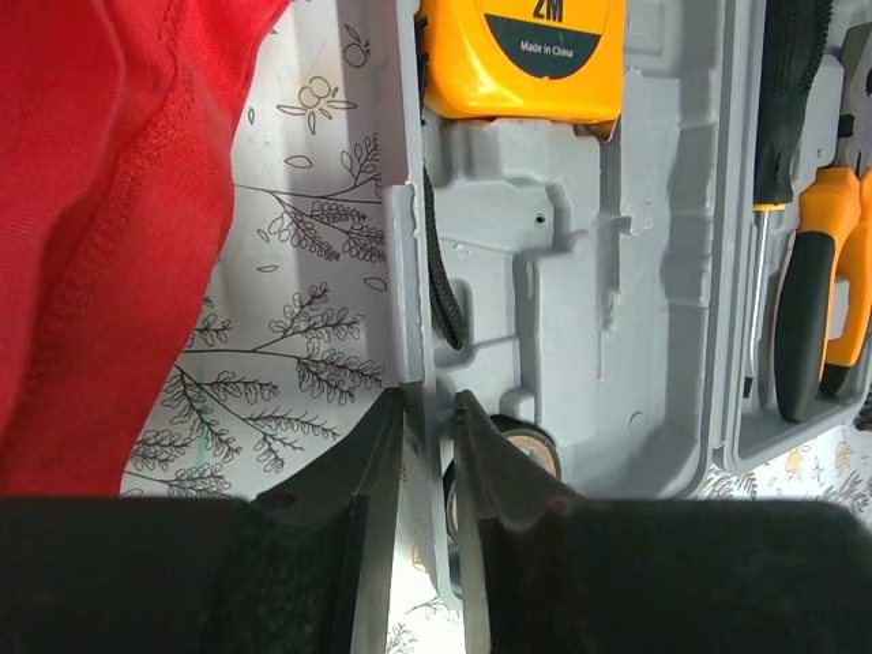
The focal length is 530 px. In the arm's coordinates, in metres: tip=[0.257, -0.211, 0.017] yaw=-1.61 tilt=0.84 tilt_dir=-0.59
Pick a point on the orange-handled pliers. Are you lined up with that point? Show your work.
Orange-handled pliers: at (834, 235)
Where the gripper would land if lowered straight down: (426, 400)
Gap right in the image ≈ 0.173 m
Gap up in the image ≈ 0.046 m
Image right, in the arm's axes = (cos(yaw), sin(yaw)) = (cos(-1.61), sin(-1.61)) = (-0.039, -0.999)
Image up, in the arm's axes = (-sin(yaw), cos(yaw)) = (0.999, -0.039)
Move = gap right × image right + gap up × image up = 0.173 × (-0.039, -0.999) + 0.046 × (0.999, -0.039) = (0.039, -0.175) m
New position = tip + move = (0.257, -0.211) + (0.039, -0.175) = (0.296, -0.386) m
Distance to move = √(0.039² + (-0.175)²) = 0.179 m
Lined up (within 0.02 m)? 0.179 ≥ 0.02, so no
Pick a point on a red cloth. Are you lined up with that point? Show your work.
Red cloth: at (156, 61)
Where the gripper would land if lowered straight down: (426, 400)
Gap right in the image ≈ -0.062 m
Gap up in the image ≈ 0.076 m
Image right, in the arm's axes = (cos(yaw), sin(yaw)) = (cos(-1.61), sin(-1.61)) = (-0.039, -0.999)
Image up, in the arm's axes = (-sin(yaw), cos(yaw)) = (0.999, -0.039)
Move = gap right × image right + gap up × image up = -0.062 × (-0.039, -0.999) + 0.076 × (0.999, -0.039) = (0.078, 0.059) m
New position = tip + move = (0.257, -0.211) + (0.078, 0.059) = (0.335, -0.152) m
Distance to move = √(0.078² + 0.059²) = 0.098 m
Lined up (within 0.02 m)? 0.098 ≥ 0.02, so no
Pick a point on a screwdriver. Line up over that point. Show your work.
Screwdriver: at (797, 23)
Where the gripper would land if lowered straight down: (426, 400)
Gap right in the image ≈ 0.125 m
Gap up in the image ≈ 0.113 m
Image right, in the arm's axes = (cos(yaw), sin(yaw)) = (cos(-1.61), sin(-1.61)) = (-0.039, -0.999)
Image up, in the arm's axes = (-sin(yaw), cos(yaw)) = (0.999, -0.039)
Move = gap right × image right + gap up × image up = 0.125 × (-0.039, -0.999) + 0.113 × (0.999, -0.039) = (0.108, -0.129) m
New position = tip + move = (0.257, -0.211) + (0.108, -0.129) = (0.365, -0.340) m
Distance to move = √(0.108² + (-0.129)²) = 0.168 m
Already lined up (within 0.02 m)? 0.168 ≥ 0.02, so no
